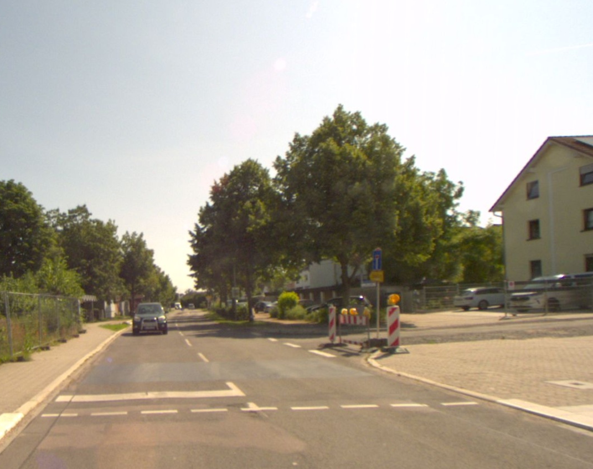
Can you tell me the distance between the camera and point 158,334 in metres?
25.1

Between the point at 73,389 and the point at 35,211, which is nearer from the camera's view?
the point at 73,389

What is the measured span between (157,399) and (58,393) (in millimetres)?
2120

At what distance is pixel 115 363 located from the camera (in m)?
13.0

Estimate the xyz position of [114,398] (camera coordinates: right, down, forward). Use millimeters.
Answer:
(-3091, 2780, 7975)

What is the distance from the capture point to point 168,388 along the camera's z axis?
9062 millimetres

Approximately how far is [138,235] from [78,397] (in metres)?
58.7

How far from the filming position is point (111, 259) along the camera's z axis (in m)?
59.0

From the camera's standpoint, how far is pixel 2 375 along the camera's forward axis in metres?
10.3

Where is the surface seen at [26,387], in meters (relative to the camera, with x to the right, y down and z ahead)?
(-5.34, 2.98, 8.82)

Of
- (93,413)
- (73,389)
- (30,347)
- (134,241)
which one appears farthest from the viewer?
(134,241)

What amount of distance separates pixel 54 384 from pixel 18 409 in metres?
2.57

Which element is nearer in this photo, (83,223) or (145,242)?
(83,223)

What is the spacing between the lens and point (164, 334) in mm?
25342

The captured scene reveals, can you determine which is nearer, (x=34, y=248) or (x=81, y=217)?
(x=34, y=248)

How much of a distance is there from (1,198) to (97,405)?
4362cm

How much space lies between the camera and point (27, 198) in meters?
45.5

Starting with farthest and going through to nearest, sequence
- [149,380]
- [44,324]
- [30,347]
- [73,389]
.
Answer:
[44,324] > [30,347] > [149,380] > [73,389]

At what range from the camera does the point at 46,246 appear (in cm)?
4337

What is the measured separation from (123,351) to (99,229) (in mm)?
46304

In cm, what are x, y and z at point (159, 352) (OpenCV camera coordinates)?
(-448, 380, 1584)

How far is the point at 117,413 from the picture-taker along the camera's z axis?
6915mm

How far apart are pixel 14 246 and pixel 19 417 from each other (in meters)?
42.5
